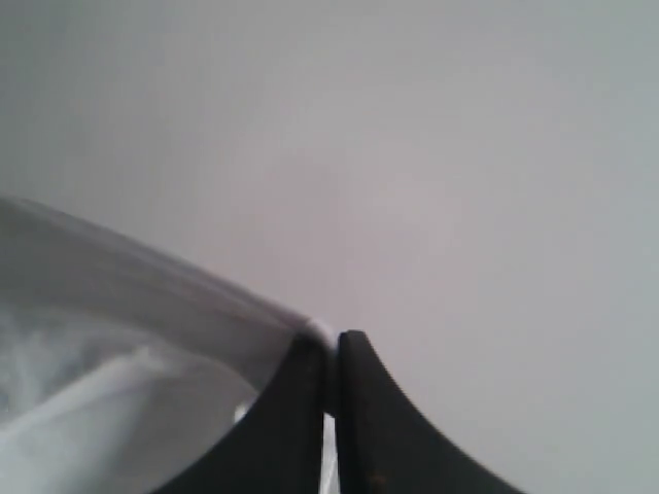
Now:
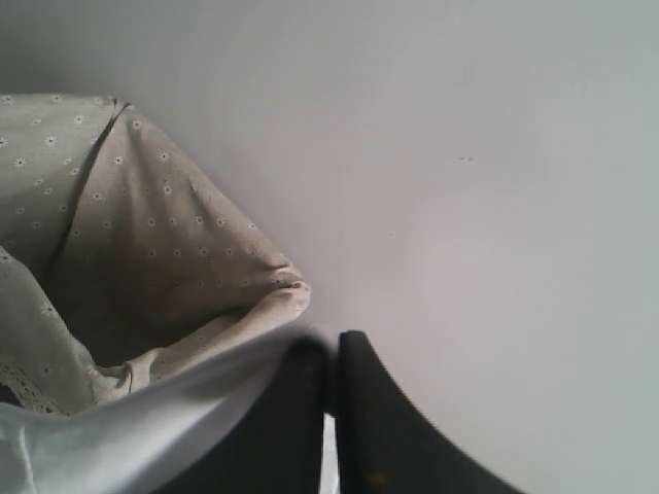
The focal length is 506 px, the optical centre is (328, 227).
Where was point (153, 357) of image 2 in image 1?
out of view
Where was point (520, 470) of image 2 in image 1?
out of view
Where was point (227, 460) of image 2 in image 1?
on the gripper
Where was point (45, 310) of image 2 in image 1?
out of view
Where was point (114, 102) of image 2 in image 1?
out of view
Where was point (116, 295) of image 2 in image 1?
out of view
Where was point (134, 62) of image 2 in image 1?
out of view
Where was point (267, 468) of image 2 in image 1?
on the gripper
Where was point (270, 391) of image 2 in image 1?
on the gripper
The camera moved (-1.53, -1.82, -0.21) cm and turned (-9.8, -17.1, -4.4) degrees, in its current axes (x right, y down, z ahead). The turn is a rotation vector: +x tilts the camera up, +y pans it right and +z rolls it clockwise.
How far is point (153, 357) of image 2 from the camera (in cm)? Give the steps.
Match in image 1: out of view, so can't triangulate
Depth ≈ 33.2 cm
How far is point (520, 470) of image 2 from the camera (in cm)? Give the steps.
Match in image 1: out of view, so can't triangulate
Depth ≈ 51.5 cm
